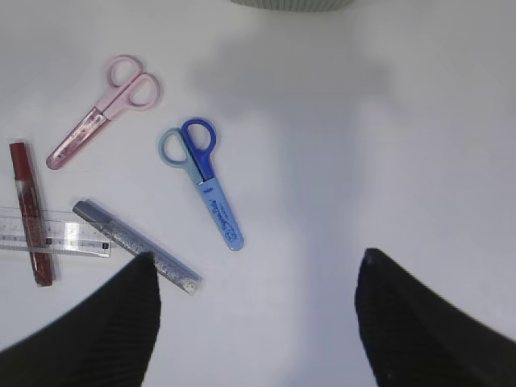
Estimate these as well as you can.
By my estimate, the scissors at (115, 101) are 353 mm from the camera.
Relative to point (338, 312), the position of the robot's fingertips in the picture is higher.
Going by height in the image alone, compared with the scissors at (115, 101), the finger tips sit lower.
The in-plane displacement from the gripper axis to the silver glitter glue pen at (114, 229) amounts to 122 mm left and 113 mm down.
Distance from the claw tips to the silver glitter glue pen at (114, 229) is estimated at 263 mm.
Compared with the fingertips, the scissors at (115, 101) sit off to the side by 119 mm left.
